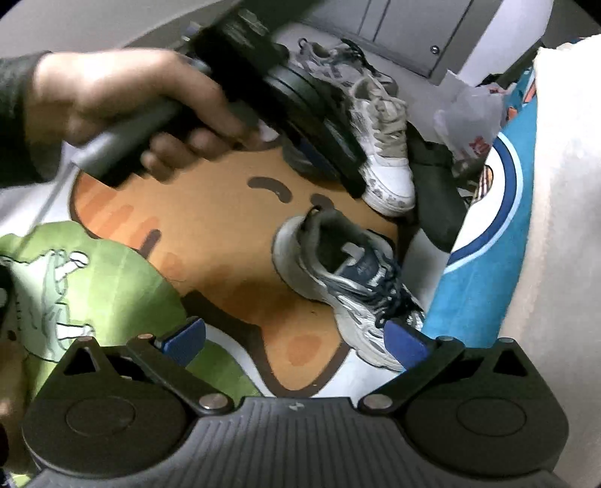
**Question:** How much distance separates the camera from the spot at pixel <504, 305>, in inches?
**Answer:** 6.2 in

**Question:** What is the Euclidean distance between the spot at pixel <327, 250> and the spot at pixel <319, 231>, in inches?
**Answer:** 0.9 in

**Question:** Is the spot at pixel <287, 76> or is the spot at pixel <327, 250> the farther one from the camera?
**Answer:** the spot at pixel <327, 250>

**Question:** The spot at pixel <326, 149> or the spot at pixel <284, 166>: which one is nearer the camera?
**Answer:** the spot at pixel <326, 149>

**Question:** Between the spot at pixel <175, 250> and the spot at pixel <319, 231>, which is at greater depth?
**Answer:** the spot at pixel <175, 250>

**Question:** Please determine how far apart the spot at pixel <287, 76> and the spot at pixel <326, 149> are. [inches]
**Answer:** 1.9 in

